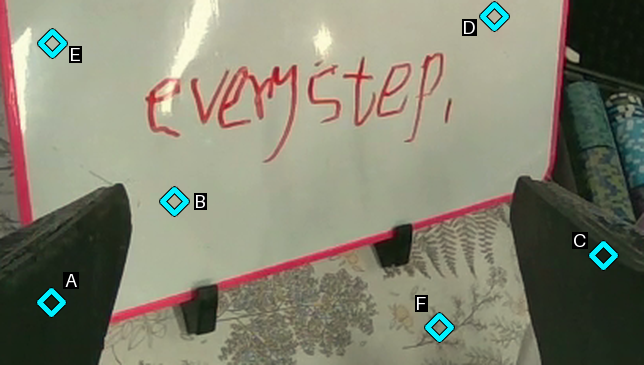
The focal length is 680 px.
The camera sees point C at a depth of 102 millimeters.
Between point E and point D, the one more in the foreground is point E.
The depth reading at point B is 396 millimeters.
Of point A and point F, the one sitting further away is point F.
